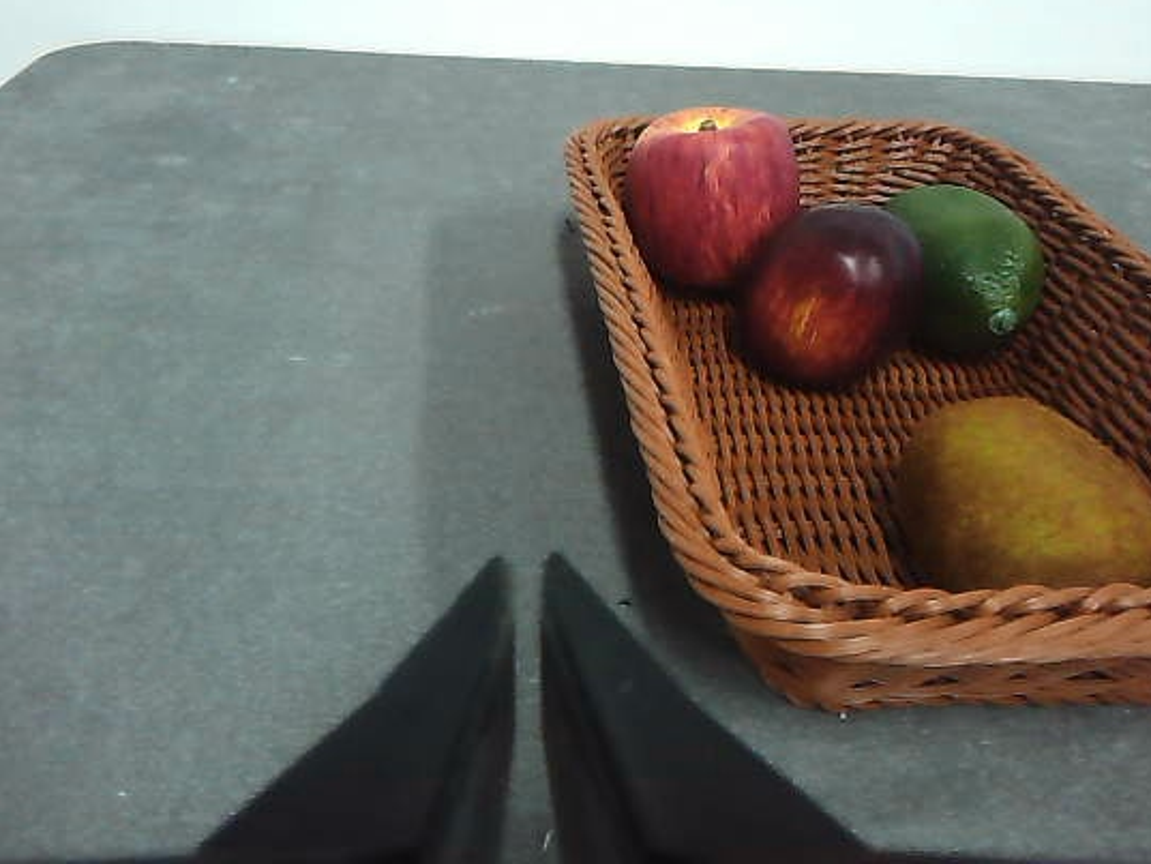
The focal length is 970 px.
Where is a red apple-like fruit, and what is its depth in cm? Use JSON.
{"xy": [710, 189], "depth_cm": 36.5}
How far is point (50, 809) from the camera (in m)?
0.214
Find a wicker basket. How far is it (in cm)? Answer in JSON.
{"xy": [772, 477], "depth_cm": 31.0}
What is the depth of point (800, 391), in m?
0.349
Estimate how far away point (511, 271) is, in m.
0.433
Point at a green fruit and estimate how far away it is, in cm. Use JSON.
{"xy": [980, 254], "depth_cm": 34.7}
